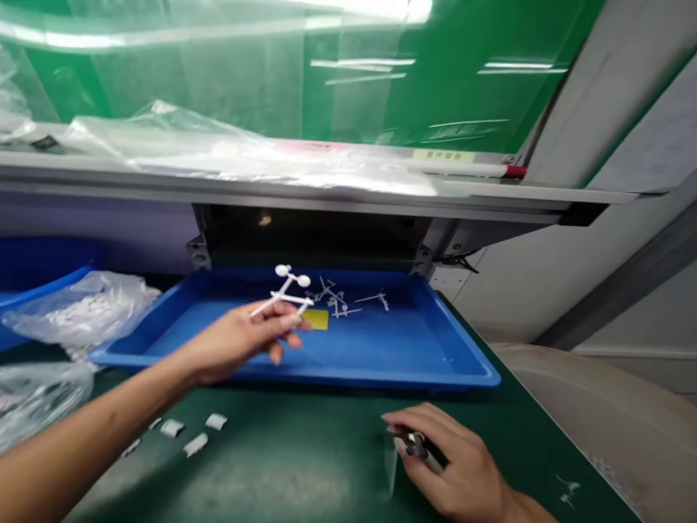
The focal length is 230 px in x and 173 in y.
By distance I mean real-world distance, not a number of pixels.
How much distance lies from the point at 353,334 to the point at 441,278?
29.1 centimetres

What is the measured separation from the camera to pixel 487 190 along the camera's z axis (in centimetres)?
29.2

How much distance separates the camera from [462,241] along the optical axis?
0.575 m

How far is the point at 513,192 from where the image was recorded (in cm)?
29.8

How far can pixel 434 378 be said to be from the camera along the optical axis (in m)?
0.342

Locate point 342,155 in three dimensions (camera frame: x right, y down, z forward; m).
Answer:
(-0.012, -0.222, 0.367)

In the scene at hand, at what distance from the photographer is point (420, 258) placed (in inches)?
20.30

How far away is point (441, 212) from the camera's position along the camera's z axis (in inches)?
11.62

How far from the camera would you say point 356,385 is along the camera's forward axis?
14.30 inches

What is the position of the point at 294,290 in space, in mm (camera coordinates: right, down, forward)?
(-140, 99, 577)

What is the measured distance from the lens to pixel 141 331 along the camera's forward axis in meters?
0.342

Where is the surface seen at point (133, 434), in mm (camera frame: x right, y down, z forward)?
(-183, 195, 177)

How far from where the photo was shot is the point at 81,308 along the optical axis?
0.336 metres
